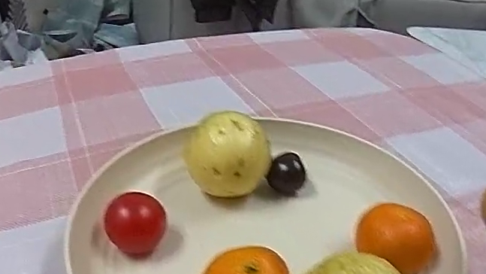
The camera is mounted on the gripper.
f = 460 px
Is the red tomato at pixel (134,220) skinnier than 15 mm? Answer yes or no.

No.

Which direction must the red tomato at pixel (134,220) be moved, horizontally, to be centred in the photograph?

right

